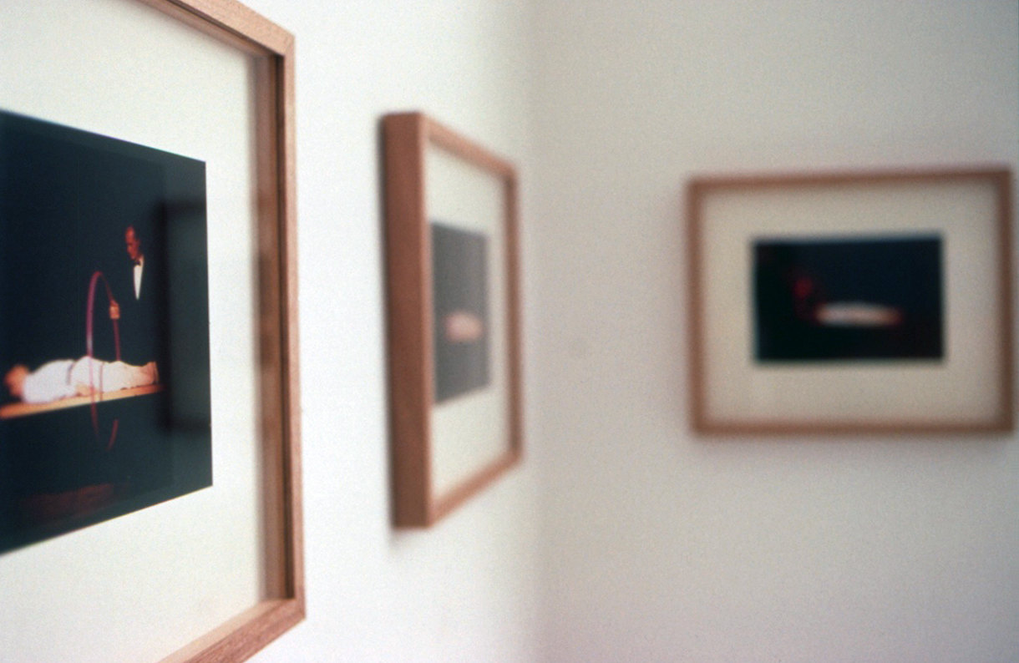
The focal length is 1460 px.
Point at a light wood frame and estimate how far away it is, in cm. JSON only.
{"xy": [419, 316], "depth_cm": 155.3}
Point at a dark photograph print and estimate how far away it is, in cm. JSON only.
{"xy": [849, 298], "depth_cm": 214.0}
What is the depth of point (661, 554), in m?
2.162
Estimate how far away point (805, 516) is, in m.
2.143
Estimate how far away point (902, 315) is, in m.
2.125
